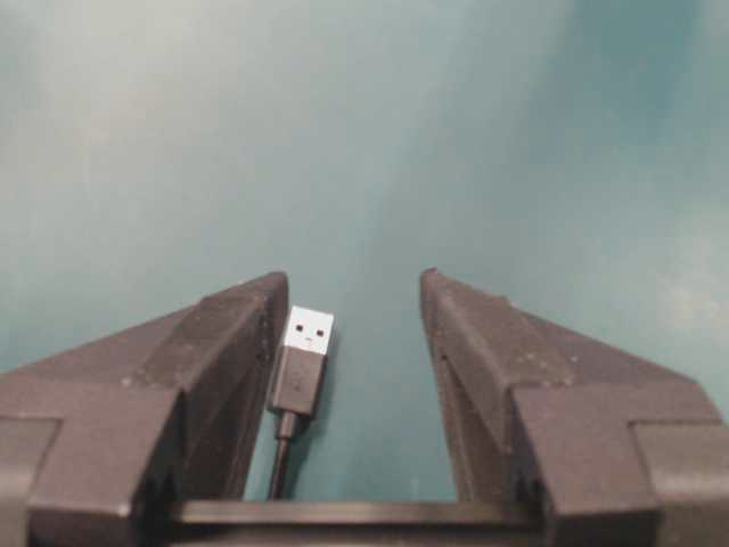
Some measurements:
1. For this image, determine the depth of the point at 366,218. (in centimeters) No need to be exact.
23 cm
2. camera to the USB seen at 305,359 distance pls
(in centimeters) No need to be exact.
20 cm
3. is the point at 549,462 closer than 16 cm to the camera
yes
4. which is deeper the point at 646,247 or the point at 42,23
the point at 42,23
5. Estimate how far from the lens the point at 144,107 is. (in centimeters) No need to be exact.
25 cm
